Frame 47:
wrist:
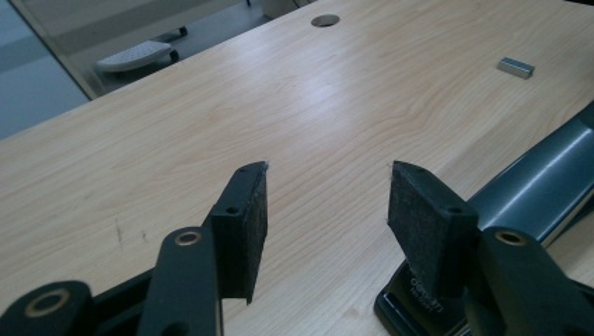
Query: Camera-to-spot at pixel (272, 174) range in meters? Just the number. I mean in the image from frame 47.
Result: 0.30
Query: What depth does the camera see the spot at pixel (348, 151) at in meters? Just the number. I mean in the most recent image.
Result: 0.31
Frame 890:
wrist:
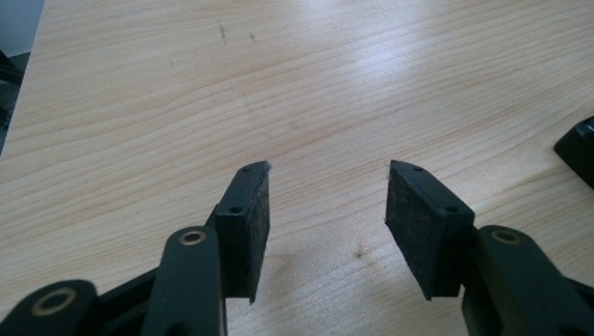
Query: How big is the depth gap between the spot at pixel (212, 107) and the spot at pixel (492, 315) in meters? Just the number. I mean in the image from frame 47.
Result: 0.34
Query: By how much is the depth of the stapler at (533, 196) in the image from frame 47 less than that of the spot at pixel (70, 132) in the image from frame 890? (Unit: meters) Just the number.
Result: 0.04
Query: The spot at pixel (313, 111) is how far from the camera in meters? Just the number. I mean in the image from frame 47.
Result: 0.36
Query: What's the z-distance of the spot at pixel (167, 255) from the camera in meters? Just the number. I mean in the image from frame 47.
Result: 0.06
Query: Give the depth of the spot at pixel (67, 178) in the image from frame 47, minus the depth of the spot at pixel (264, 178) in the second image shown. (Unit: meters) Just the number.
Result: 0.25
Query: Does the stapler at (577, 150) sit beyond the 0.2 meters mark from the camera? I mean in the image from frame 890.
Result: no
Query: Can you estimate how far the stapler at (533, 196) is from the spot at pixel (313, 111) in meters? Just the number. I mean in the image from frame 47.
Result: 0.24
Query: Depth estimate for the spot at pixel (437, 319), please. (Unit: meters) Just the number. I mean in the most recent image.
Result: 0.11
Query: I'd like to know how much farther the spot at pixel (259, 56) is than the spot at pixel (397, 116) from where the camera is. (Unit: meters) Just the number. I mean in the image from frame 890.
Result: 0.04
